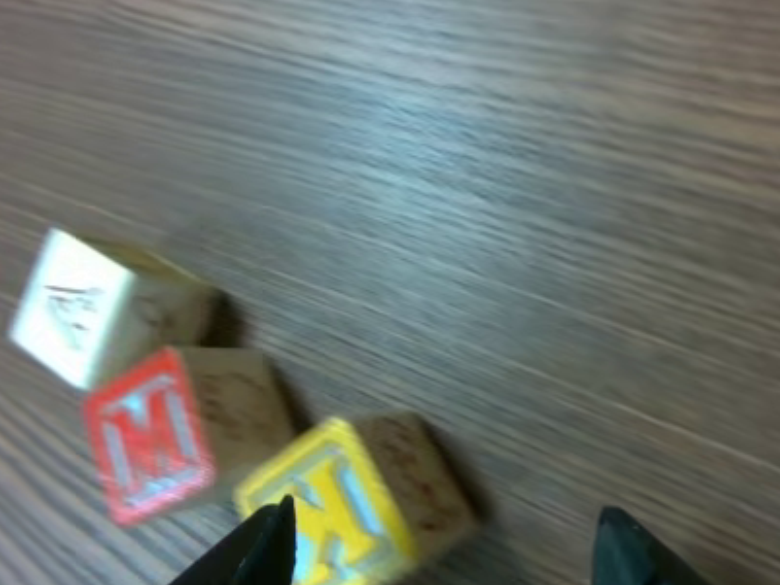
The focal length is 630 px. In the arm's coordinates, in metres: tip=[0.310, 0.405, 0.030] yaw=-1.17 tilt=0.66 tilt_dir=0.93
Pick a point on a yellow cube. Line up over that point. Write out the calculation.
Yellow cube: pixel (347, 508)
Going straight down, the gripper lands at: (512, 494)
Error right in the image ≈ -0.022 m
Error up in the image ≈ 0.001 m
Image right, in the arm's axes = (cos(yaw), sin(yaw)) = (cos(-1.17), sin(-1.17)) = (0.390, -0.921)
Image up, in the arm's axes = (-sin(yaw), cos(yaw)) = (0.921, 0.390)
Move = error right × image right + error up × image up = -0.022 × (0.390, -0.921) + 0.001 × (0.921, 0.390) = (-0.008, 0.021) m
Goal = tip + move = (0.310, 0.405) + (-0.008, 0.021) = (0.302, 0.426) m
Length of the move = √((-0.008)² + 0.021²) = 0.022 m
Lined up to begin with (within 0.02 m)? 0.022 ≥ 0.02, so no
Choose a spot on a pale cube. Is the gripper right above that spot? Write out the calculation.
Pale cube: pixel (82, 308)
Going straight down, the gripper lands at: (512, 494)
Error right in the image ≈ -0.094 m
Error up in the image ≈ 0.040 m
Image right, in the arm's axes = (cos(yaw), sin(yaw)) = (cos(-1.17), sin(-1.17)) = (0.390, -0.921)
Image up, in the arm's axes = (-sin(yaw), cos(yaw)) = (0.921, 0.390)
Move = error right × image right + error up × image up = -0.094 × (0.390, -0.921) + 0.040 × (0.921, 0.390) = (0.000, 0.102) m
Goal = tip + move = (0.310, 0.405) + (0.000, 0.102) = (0.310, 0.507) m
Length of the move = √(0.000² + 0.102²) = 0.102 m
Lined up (within 0.02 m)? 0.102 ≥ 0.02, so no
